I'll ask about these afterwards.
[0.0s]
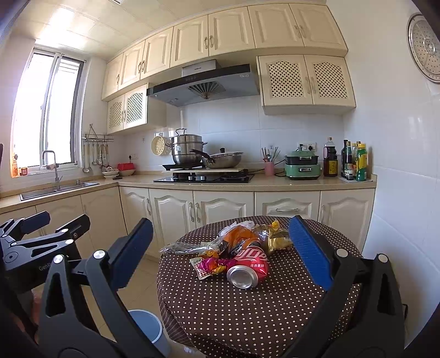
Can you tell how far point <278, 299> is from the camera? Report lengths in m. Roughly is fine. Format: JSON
{"value_m": 0.24}
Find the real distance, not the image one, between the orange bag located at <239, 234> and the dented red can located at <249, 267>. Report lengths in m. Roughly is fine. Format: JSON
{"value_m": 0.17}
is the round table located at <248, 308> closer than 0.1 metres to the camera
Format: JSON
{"value": false}
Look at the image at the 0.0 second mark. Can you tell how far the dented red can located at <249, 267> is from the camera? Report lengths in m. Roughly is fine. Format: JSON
{"value_m": 0.29}
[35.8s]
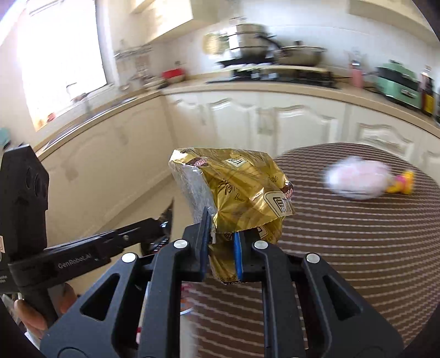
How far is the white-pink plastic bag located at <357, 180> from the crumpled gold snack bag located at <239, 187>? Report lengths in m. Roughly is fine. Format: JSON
{"value_m": 0.21}
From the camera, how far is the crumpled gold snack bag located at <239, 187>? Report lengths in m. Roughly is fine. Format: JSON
{"value_m": 0.10}
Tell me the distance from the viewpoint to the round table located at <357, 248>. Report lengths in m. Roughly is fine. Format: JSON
{"value_m": 0.14}
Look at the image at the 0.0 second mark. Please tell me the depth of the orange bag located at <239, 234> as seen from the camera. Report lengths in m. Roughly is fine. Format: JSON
{"value_m": 0.46}
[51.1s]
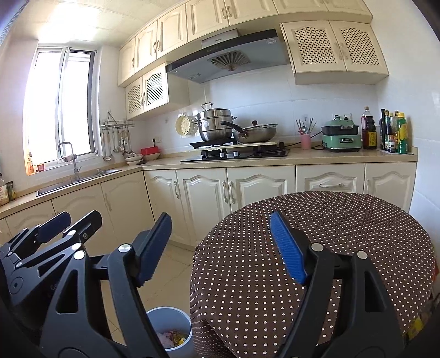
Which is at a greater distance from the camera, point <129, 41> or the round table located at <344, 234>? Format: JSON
{"value": "point <129, 41>"}
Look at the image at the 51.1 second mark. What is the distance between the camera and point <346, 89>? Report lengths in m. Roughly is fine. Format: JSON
{"value_m": 0.98}
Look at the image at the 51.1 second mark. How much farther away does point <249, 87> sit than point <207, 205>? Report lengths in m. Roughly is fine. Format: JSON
{"value_m": 0.23}
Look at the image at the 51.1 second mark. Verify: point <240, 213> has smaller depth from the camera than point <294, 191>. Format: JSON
{"value": true}
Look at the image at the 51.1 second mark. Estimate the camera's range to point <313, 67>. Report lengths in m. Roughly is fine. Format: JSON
{"value_m": 0.84}
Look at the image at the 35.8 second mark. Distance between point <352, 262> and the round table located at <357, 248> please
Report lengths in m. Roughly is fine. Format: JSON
{"value_m": 0.02}
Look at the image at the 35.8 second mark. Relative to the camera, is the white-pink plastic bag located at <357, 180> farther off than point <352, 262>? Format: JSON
{"value": true}
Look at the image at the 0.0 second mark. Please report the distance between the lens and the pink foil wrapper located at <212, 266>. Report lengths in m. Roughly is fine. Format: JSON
{"value_m": 0.33}
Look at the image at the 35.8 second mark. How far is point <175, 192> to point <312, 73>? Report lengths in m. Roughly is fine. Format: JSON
{"value_m": 1.32}
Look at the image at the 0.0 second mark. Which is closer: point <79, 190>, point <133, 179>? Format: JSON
{"value": "point <79, 190>"}
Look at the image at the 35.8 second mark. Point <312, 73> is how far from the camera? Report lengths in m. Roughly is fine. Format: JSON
{"value_m": 0.74}
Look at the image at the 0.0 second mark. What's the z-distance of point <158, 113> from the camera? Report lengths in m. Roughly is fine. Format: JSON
{"value_m": 1.67}
